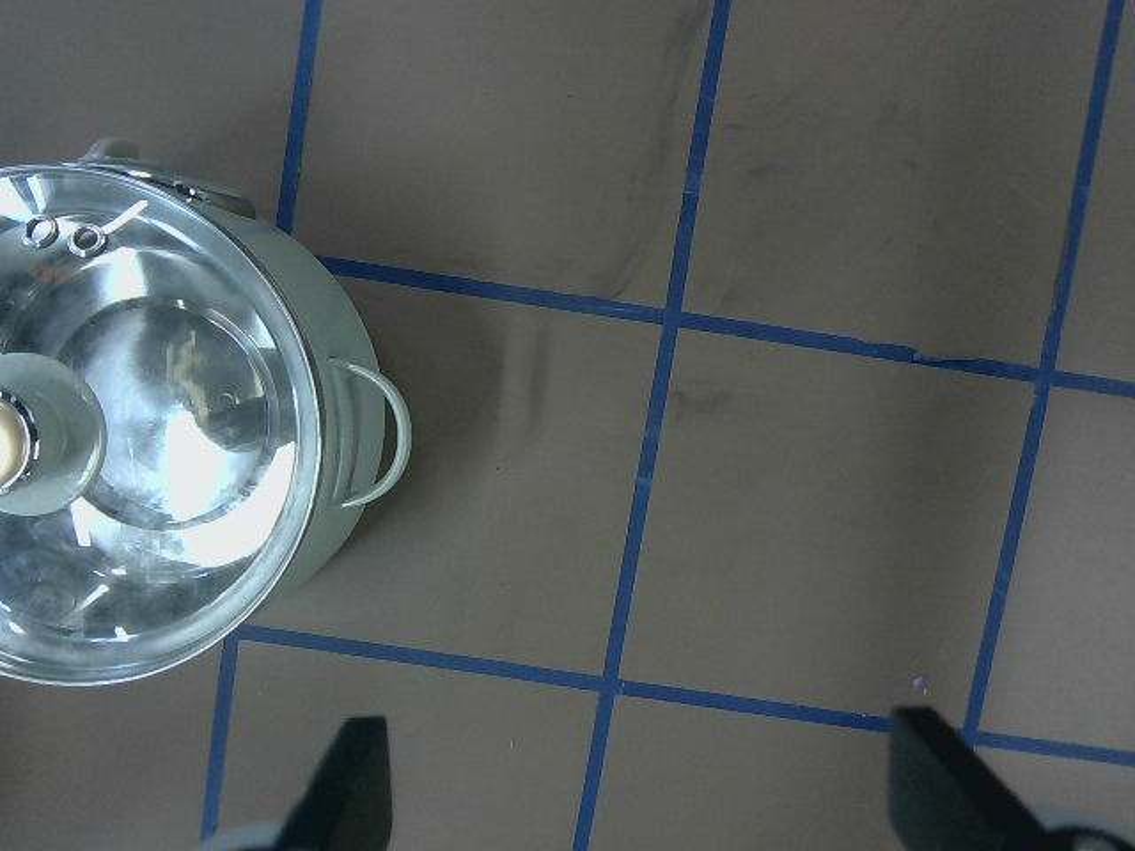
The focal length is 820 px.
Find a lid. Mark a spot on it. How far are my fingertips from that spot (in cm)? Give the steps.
Where the fingertips would meet: pixel (633, 728), depth: about 16.0 cm
Lid: pixel (162, 444), depth: about 44.3 cm
Ahead = object depth - fingertip depth = 44.3 - 16.0 = 28.3 cm
Right of the fingertips: about -23.6 cm
Down from the fingertips: about -4.7 cm
Distance = sqrt(ahead^2 + right^2 + down^2) = sqrt(28.3^2 + (-23.6)^2 + (-4.7)^2) = 37.1 cm
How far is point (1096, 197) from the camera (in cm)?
50.2
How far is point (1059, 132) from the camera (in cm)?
49.8
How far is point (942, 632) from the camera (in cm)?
52.9
